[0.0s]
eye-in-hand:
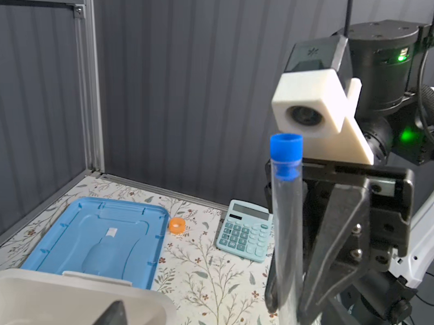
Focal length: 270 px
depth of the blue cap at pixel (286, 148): 0.13 m
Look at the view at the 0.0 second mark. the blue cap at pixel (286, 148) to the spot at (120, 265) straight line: 0.54 m
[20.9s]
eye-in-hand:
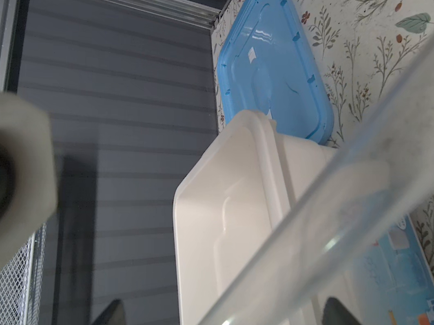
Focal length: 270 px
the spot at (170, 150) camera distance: 0.66 m
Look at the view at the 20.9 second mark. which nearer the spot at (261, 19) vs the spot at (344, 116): the spot at (344, 116)
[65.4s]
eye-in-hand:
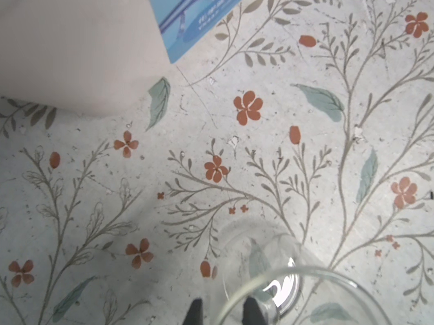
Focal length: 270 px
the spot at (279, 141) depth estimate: 0.15 m
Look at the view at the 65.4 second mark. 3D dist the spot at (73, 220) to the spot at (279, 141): 0.12 m
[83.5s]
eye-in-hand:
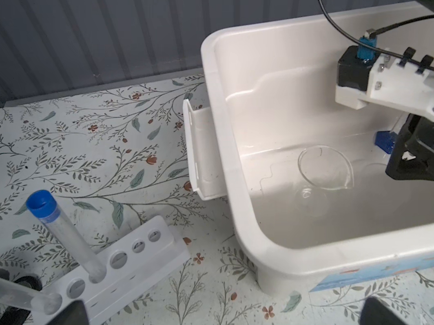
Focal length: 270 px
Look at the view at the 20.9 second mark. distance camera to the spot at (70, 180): 0.55 m
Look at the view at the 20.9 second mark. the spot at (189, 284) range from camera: 0.35 m
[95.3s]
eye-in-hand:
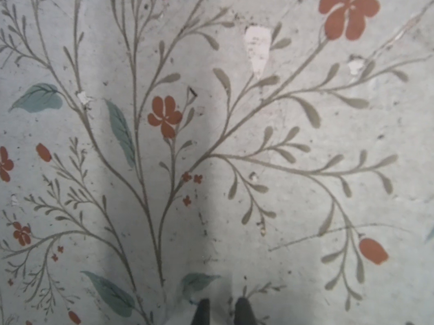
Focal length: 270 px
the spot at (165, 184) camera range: 0.12 m
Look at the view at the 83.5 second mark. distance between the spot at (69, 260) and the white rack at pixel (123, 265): 0.09 m
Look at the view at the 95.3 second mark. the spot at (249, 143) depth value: 0.10 m
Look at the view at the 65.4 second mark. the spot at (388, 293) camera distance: 0.15 m
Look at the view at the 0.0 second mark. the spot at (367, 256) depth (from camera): 0.19 m
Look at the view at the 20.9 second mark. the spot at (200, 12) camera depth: 0.75 m
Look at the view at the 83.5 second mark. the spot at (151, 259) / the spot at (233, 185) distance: 0.15 m
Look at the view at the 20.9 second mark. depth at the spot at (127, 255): 0.56 m
